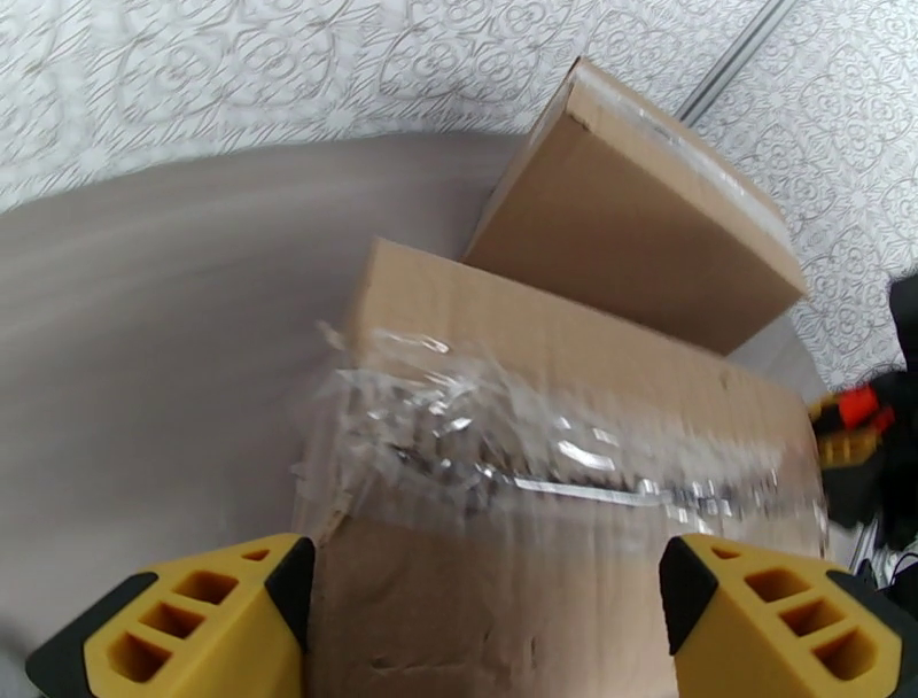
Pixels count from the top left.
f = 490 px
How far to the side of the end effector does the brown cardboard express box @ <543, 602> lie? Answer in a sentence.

I need to move sideways to line up with the brown cardboard express box @ <543, 602>, and the move is 13 mm to the right.

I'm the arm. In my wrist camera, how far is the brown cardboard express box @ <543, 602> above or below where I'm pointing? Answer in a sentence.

In end-effector coordinates, the vertical delta from the gripper's pointing axis to the brown cardboard express box @ <543, 602> is 34 mm down.

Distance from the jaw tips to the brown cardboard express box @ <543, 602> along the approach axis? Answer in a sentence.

Along where the gripper points, the separation between its tips and the brown cardboard express box @ <543, 602> is 11 mm.

